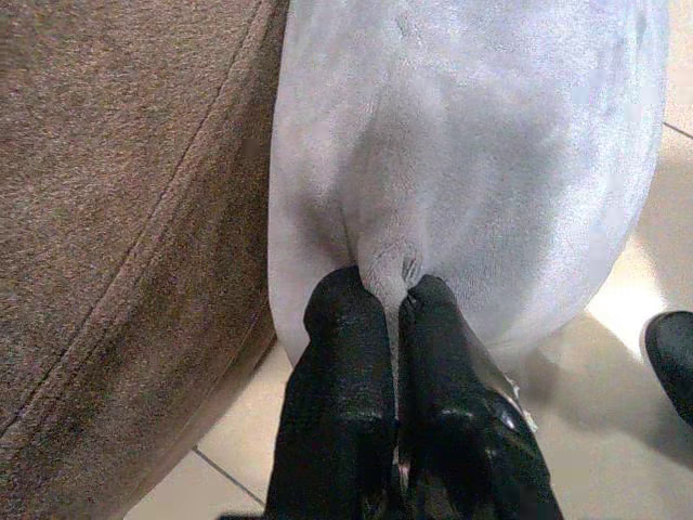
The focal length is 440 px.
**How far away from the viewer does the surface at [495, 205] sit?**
0.101 m

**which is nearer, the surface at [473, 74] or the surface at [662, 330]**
the surface at [473, 74]

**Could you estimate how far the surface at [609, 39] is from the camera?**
0.110 m

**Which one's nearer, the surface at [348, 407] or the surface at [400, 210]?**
the surface at [348, 407]

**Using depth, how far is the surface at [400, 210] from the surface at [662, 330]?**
0.528 m

